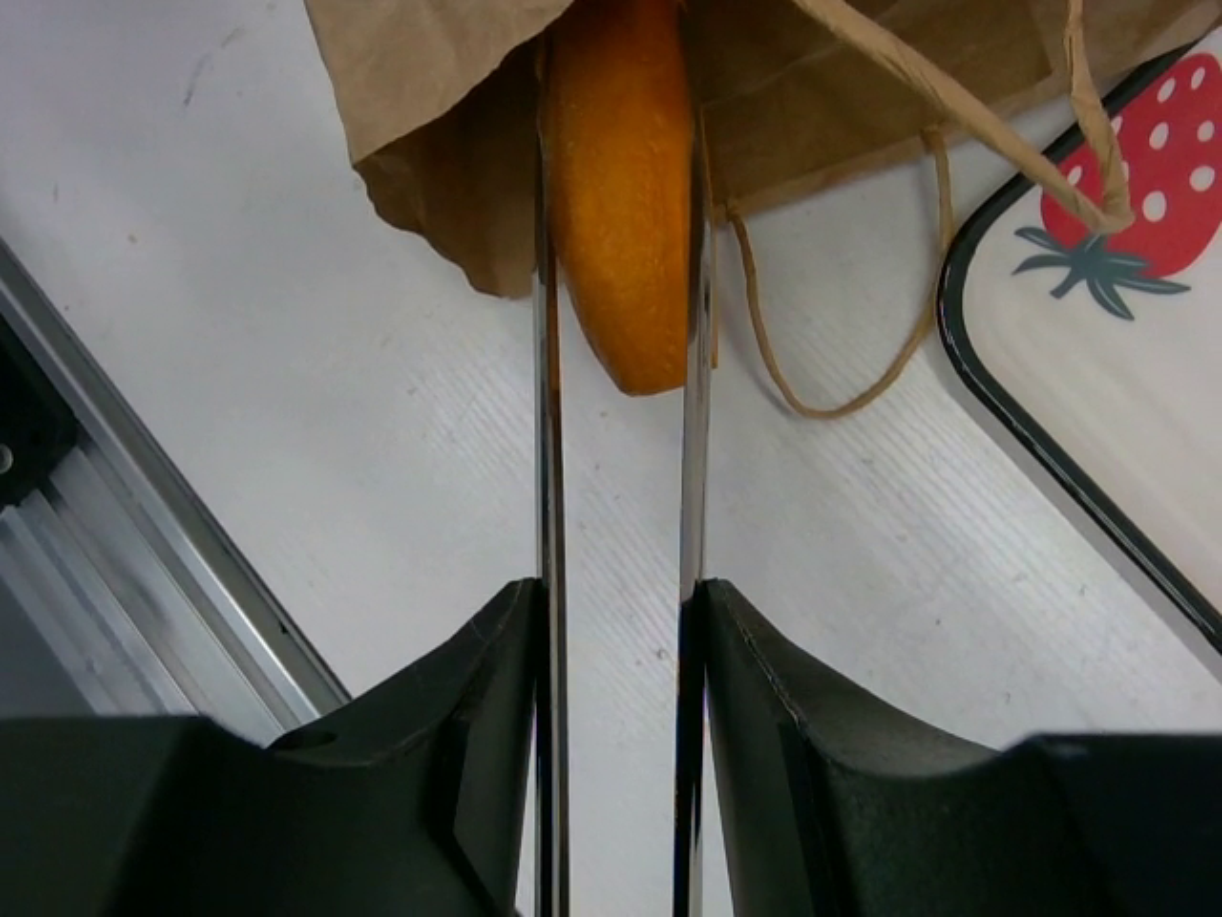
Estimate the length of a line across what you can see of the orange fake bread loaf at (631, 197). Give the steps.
Real span ≈ 3.5 cm
Edge pixels: (548, 197), (688, 197)
Apparent span = 688 - 548 = 140 px
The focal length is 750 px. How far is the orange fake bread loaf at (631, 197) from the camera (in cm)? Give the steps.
Distance from the camera = focal length · real span / apparent span = 750 · 3.5 / 140 = 18.8 cm
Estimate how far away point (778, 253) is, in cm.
28.0
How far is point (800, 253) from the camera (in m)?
0.278
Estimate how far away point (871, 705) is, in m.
0.085
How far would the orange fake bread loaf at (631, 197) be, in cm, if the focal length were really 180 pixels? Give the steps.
Distance from the camera = focal length · real span / apparent span = 180 · 3.5 / 140 = 4.5 cm
